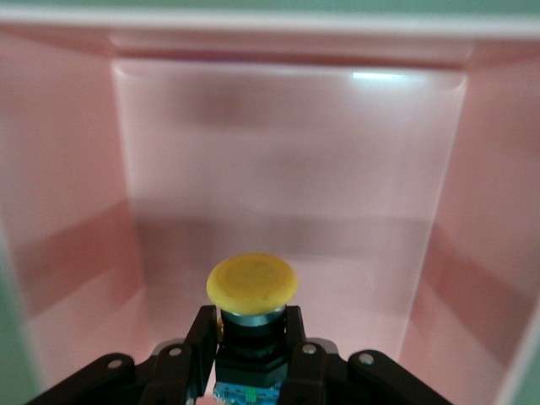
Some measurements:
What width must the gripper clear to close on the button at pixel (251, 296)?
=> 0.040 m
